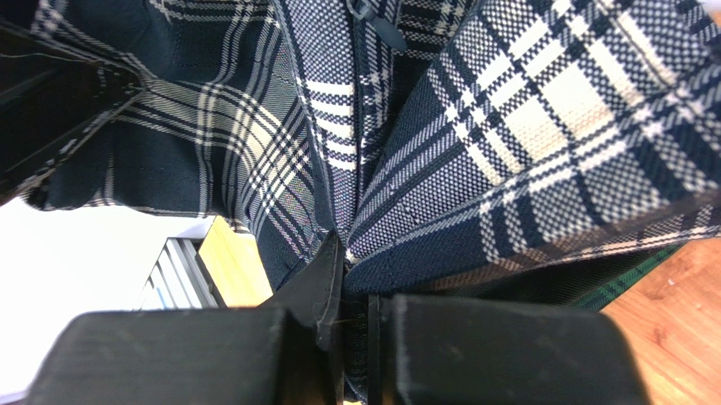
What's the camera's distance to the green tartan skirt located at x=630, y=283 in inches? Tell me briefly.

It's roughly 7.0 inches from the lens.

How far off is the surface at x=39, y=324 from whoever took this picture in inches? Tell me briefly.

Its depth is about 18.2 inches.

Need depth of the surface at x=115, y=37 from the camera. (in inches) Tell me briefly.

It's 6.0 inches away.

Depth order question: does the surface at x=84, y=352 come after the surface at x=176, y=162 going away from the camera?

Nope.

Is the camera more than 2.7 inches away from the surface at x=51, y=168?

Yep.

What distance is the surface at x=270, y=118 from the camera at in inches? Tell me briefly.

The camera is 7.4 inches from the surface at x=270, y=118.

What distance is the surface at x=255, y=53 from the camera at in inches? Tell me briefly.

7.0 inches, roughly.

